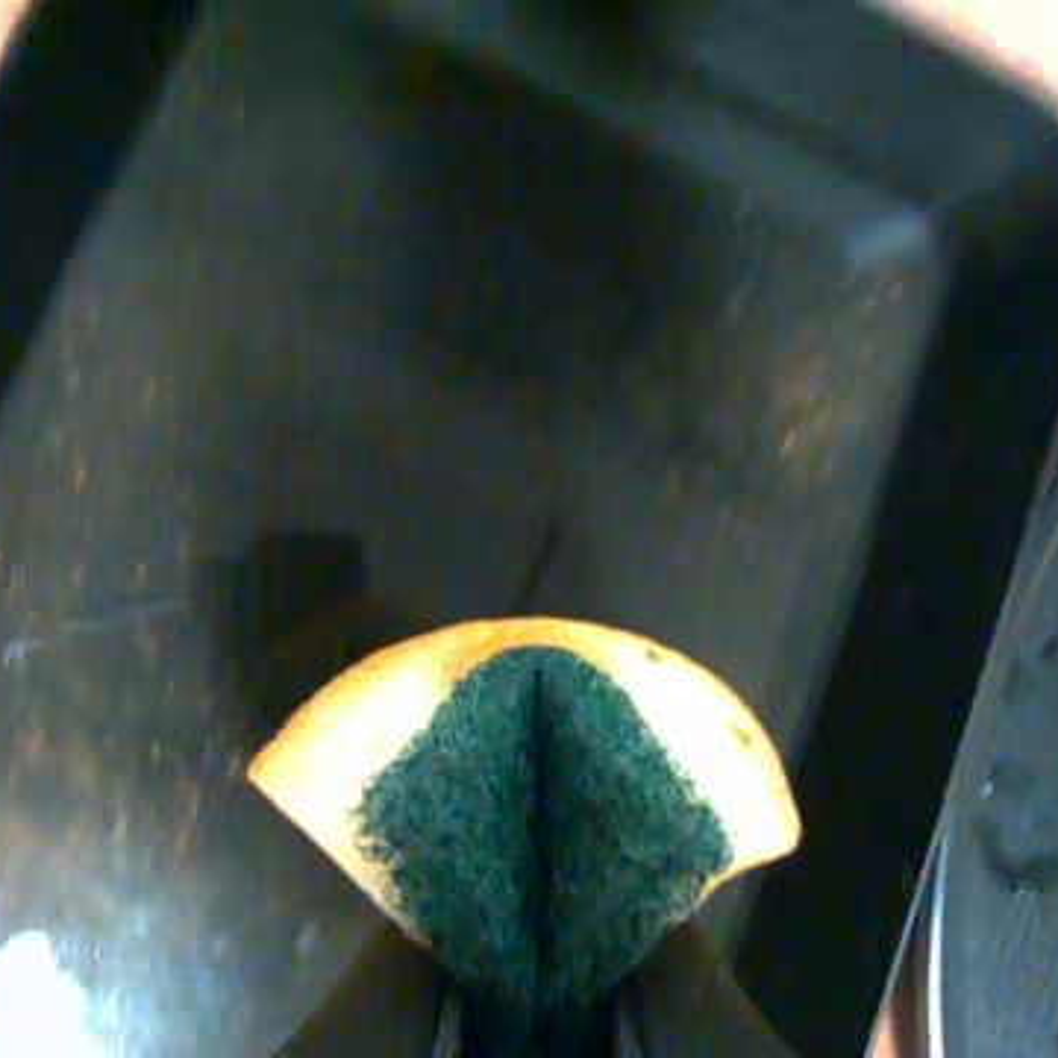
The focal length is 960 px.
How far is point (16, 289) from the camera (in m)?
0.163
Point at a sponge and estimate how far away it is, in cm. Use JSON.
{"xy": [530, 777], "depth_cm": 7.6}
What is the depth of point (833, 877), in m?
0.183
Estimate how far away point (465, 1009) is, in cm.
6.8
